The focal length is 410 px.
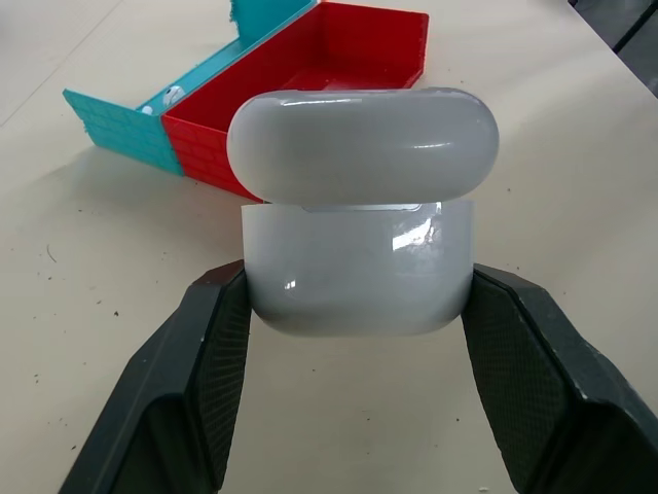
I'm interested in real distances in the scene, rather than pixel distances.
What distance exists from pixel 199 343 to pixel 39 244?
0.667 ft

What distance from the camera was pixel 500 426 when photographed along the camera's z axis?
7.5 cm

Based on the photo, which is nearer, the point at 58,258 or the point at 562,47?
the point at 58,258

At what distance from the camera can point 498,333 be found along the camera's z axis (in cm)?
7.7

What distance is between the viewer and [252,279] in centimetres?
9.0

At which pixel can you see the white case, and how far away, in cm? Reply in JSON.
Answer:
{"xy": [355, 273], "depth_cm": 8.2}

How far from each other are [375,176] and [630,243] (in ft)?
0.53

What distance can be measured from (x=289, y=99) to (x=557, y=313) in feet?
0.20

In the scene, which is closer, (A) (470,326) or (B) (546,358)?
(B) (546,358)

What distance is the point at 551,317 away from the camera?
68 mm

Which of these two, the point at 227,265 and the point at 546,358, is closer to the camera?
the point at 546,358

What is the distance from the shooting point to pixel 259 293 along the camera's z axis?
0.291 ft

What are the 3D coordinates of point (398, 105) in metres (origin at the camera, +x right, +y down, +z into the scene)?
(0.013, -0.026, 0.075)

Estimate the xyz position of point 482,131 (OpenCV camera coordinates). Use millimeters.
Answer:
(29, -22, 76)

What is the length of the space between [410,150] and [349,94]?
1.6cm

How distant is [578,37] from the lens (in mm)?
324

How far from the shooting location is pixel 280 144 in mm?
74

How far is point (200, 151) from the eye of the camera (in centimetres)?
20.5
